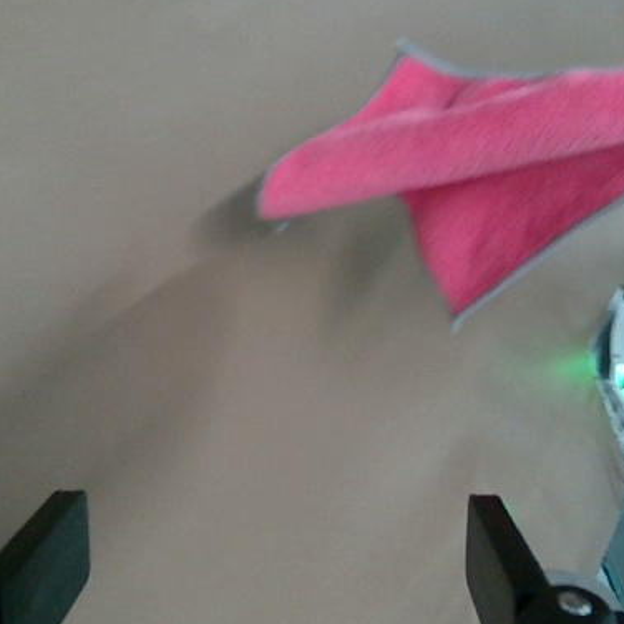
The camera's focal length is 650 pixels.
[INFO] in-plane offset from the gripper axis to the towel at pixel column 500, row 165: Right by 128 millimetres, up by 105 millimetres.
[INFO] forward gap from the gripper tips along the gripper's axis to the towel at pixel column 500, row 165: 273 millimetres.
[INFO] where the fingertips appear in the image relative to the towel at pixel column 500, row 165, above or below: Below.
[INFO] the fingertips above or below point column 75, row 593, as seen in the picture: Above.
